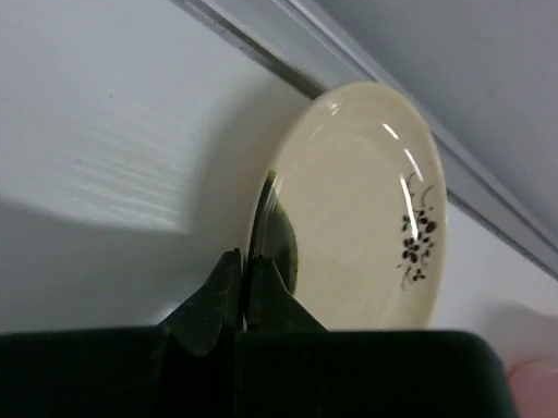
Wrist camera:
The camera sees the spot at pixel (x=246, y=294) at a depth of 4.2 in.
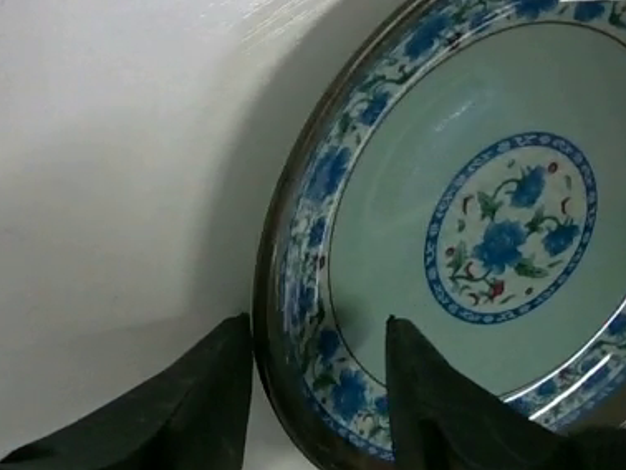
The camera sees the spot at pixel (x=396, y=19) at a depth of 5.1 in.
